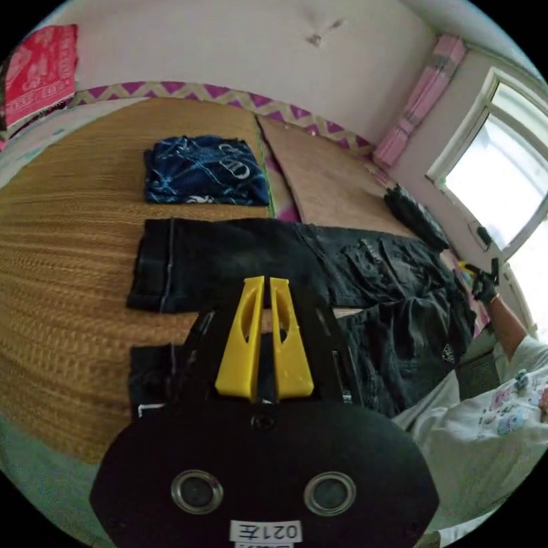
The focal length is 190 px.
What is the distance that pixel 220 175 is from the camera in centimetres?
39.7

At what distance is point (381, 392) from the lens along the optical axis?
0.266m

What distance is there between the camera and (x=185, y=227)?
0.300m

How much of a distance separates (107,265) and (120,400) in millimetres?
194

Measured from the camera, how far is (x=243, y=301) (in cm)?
10.0

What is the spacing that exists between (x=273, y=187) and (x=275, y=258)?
1.028ft

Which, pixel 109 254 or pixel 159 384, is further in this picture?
pixel 109 254

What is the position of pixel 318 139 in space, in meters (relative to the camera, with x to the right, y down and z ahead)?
(0.403, -1.199, 1.430)

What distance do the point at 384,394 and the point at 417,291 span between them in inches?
13.83

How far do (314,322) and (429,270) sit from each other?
782 mm

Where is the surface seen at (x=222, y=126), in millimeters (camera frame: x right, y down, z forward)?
(-263, -763, 785)

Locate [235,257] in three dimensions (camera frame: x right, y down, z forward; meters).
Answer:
(-0.063, -0.027, 0.309)

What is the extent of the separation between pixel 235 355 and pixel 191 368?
0.060ft

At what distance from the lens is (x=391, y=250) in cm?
56.9

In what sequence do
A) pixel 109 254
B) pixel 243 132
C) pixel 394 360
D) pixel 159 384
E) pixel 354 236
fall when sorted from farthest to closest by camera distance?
1. pixel 243 132
2. pixel 354 236
3. pixel 394 360
4. pixel 109 254
5. pixel 159 384

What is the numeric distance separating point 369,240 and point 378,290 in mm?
206

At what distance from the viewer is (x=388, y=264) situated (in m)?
0.506

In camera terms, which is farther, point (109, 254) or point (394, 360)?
point (394, 360)

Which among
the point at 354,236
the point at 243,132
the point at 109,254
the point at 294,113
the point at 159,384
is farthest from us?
the point at 294,113

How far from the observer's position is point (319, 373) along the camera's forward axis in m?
0.065

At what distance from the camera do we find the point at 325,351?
7.4 cm

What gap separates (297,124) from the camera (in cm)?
159.5

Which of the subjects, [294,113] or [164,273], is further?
[294,113]
